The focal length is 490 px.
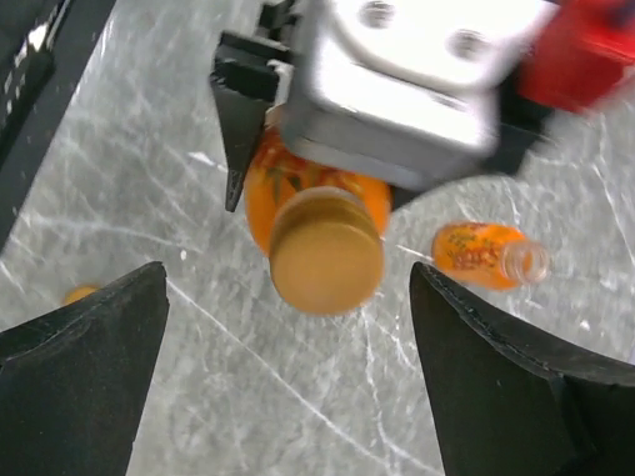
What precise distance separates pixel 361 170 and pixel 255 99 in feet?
0.176

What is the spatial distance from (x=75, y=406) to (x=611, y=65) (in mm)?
117

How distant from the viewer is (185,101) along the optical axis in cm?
42.3

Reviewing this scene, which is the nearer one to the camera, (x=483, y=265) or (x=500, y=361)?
(x=500, y=361)

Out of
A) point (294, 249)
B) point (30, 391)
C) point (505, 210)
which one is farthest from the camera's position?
point (505, 210)

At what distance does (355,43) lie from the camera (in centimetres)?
9.3

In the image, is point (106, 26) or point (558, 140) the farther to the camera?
point (558, 140)

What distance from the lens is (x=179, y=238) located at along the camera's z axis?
1.415 feet

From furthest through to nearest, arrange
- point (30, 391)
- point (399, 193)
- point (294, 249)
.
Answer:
point (399, 193)
point (294, 249)
point (30, 391)

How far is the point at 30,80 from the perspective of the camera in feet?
1.250

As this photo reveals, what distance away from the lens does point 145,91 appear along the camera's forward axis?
41.1 cm

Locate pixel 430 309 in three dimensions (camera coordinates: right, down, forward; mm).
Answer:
(28, 18, 125)

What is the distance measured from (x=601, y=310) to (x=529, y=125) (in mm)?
605

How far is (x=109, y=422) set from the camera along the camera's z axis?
107 millimetres

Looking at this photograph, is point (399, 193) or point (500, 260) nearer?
point (399, 193)

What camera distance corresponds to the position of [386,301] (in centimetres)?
51.0

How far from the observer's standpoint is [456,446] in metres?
0.106

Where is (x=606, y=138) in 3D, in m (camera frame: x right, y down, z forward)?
(0.353, -0.122, 0.599)

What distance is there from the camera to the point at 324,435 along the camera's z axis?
1.633 ft

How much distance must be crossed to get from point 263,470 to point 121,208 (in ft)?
0.920

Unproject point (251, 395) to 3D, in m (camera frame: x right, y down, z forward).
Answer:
(-0.062, 0.148, 0.467)

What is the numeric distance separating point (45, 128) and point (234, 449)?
1.085 feet

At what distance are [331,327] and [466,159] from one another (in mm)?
400
